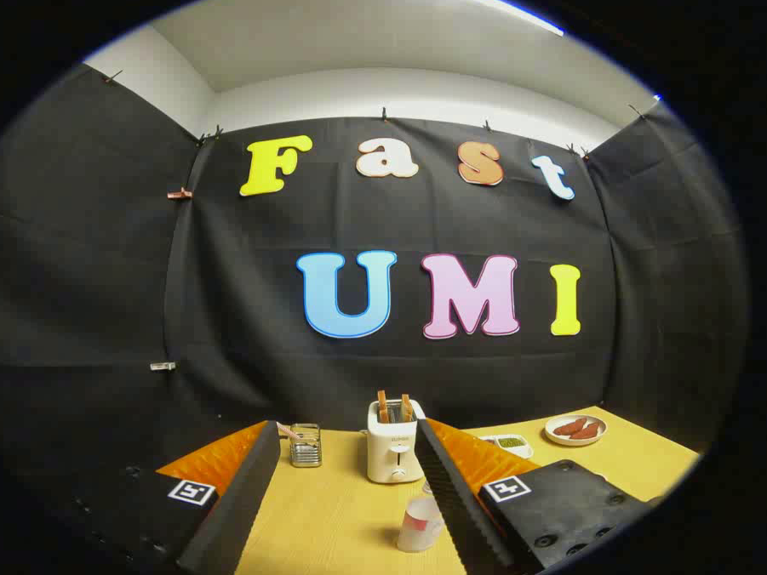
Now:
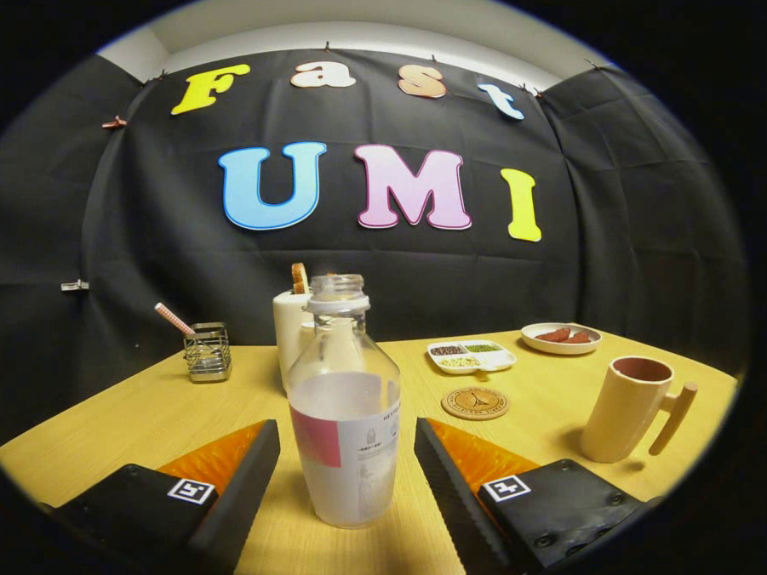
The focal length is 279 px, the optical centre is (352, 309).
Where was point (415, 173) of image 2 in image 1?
[474, 283]
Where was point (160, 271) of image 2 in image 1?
[245, 362]
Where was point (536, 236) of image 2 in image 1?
[575, 329]
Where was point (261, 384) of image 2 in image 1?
[350, 470]
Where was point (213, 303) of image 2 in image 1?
[297, 396]
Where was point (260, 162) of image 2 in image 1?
[336, 269]
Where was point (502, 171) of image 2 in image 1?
[551, 268]
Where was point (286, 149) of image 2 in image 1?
[360, 257]
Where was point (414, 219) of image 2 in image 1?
[470, 328]
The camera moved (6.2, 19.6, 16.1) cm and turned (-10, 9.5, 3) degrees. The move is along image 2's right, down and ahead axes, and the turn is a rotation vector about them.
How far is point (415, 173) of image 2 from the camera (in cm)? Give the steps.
In image 1: (474, 283)
Lens distortion: too large to triangulate
Depth by eye ≈ 75.0 cm
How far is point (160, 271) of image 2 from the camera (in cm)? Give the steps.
In image 1: (245, 362)
Lens distortion: too large to triangulate
Depth by eye ≈ 63.9 cm
